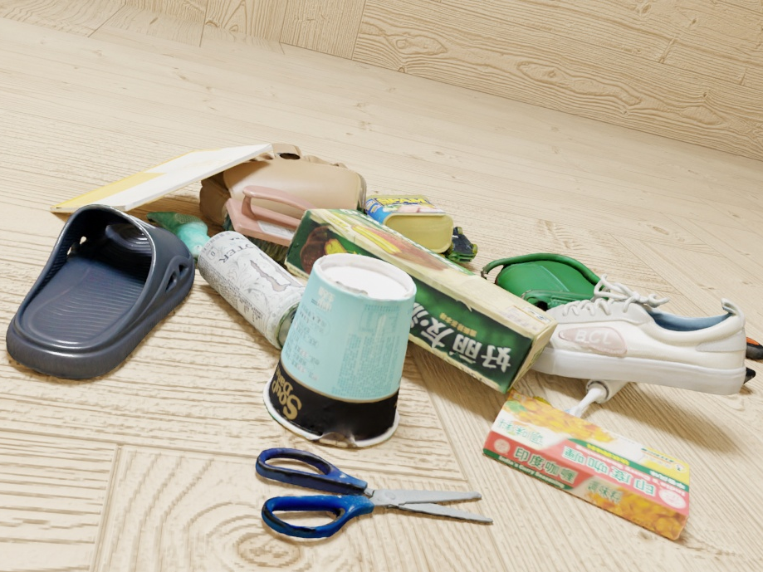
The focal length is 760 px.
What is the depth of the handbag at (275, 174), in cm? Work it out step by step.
Edges: (199, 195), (365, 180)
Physical span across the line of sight ≈ 20.2 cm
Apparent span = sqrt((365 - 199)^2 + (195 - 180)^2) = 167 px
Distance from the camera = focal length * physical span / apparent span = 760 * 20.2 / 167 = 91.9 cm
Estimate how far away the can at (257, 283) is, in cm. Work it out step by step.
Edges: (207, 241), (292, 320)
Physical span across the line of sight ≈ 10.7 cm
Apparent span = sqrt((292 - 207)^2 + (320 - 241)^2) = 116 px
Distance from the camera = focal length * physical span / apparent span = 760 * 10.7 / 116 = 70.1 cm
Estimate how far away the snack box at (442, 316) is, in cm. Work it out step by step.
Edges: (300, 223), (536, 358)
Physical span across the line of sight ≈ 25.3 cm
Apparent span = sqrt((536 - 300)^2 + (358 - 223)^2) = 272 px
Distance from the camera = focal length * physical span / apparent span = 760 * 25.3 / 272 = 70.7 cm
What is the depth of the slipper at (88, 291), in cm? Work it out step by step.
Edges: (141, 219), (52, 376)
Physical span across the line of sight ≈ 15.4 cm
Apparent span = sqrt((141 - 52)^2 + (376 - 219)^2) = 180 px
Distance from the camera = focal length * physical span / apparent span = 760 * 15.4 / 180 = 65.0 cm
